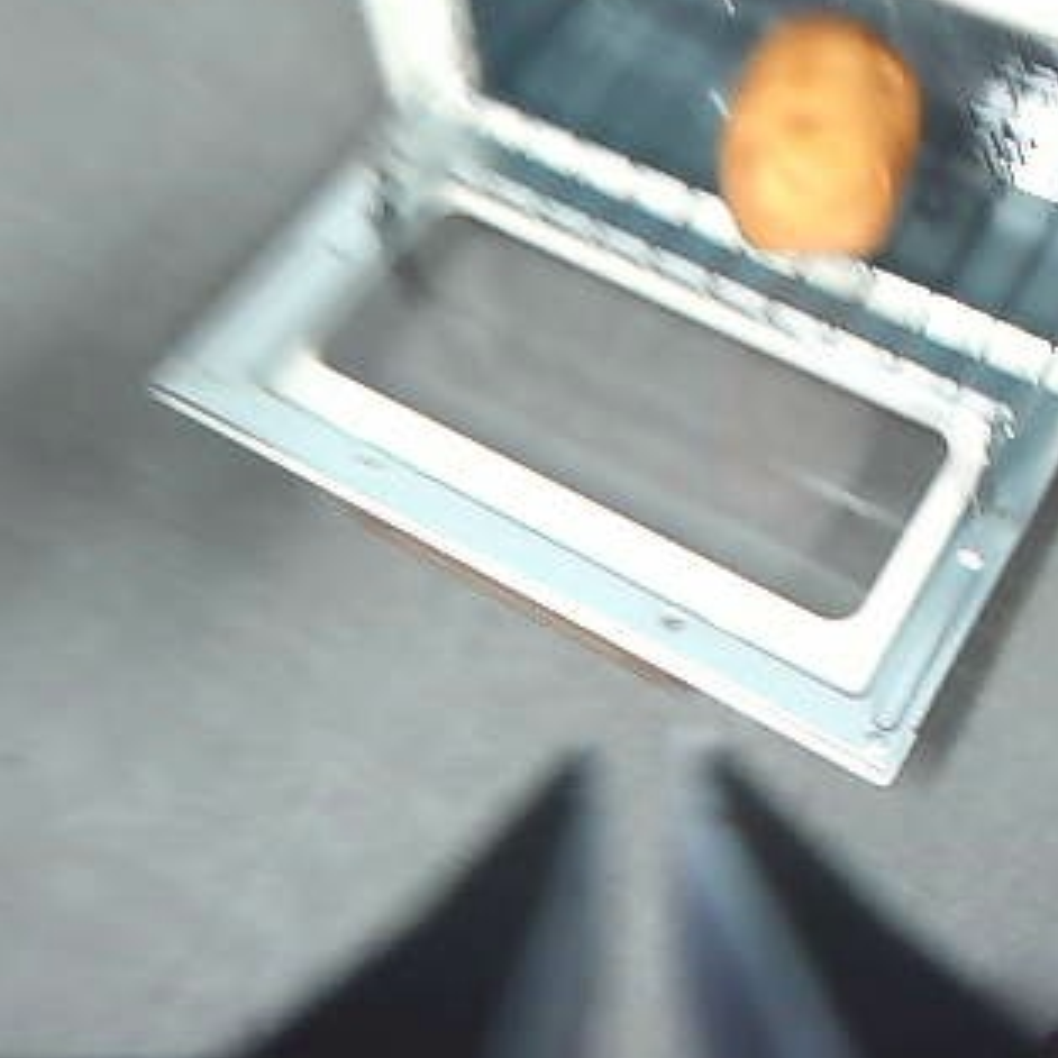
If I'm looking through this camera, how far away is the orange-brown potato @ (x=817, y=153)?

About 47.4 centimeters

check: width of the orange-brown potato @ (x=817, y=153) < 4 centimeters? (Y/N)

N

